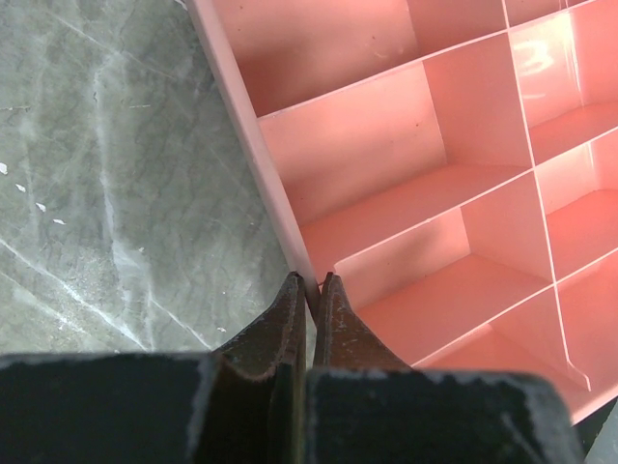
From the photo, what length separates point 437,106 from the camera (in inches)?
8.71

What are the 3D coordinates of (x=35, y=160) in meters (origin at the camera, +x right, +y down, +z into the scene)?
(-0.116, -0.030, 0.183)

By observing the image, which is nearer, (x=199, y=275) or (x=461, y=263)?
(x=199, y=275)

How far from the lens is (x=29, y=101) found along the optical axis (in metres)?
0.179

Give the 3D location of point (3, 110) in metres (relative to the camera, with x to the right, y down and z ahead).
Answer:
(-0.124, -0.049, 0.177)

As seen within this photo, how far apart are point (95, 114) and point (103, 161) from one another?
0.020 metres

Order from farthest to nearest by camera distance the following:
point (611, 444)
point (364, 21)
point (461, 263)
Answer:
point (611, 444), point (461, 263), point (364, 21)

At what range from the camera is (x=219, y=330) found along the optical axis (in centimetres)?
22.1

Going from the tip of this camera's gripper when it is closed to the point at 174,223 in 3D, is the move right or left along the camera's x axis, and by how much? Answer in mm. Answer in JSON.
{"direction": "left", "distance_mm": 68}

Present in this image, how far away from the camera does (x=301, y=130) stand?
207 millimetres

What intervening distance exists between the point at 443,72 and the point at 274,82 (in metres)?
0.086

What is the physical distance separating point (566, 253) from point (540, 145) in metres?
0.060

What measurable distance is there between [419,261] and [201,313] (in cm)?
12.2

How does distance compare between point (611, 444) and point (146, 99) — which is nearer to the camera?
point (146, 99)

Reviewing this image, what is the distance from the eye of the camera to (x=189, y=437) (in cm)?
3.1

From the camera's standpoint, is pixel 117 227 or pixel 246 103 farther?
pixel 117 227

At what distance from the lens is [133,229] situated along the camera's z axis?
200 mm

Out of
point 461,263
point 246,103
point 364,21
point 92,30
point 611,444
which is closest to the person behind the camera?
point 246,103

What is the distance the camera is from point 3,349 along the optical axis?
192 mm

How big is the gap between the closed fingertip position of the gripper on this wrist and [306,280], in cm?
1.5

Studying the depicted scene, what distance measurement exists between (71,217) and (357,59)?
15.3cm

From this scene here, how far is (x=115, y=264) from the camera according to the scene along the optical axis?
200mm

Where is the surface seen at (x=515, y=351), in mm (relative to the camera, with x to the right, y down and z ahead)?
(118, 68, 229)

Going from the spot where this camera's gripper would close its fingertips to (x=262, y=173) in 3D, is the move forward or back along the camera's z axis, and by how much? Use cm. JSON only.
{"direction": "back", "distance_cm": 1.8}

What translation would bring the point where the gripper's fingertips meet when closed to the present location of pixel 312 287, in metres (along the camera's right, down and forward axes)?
(-0.003, -0.002, -0.023)

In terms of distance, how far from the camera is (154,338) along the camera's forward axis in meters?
0.212

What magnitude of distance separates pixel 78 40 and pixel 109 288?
0.109m
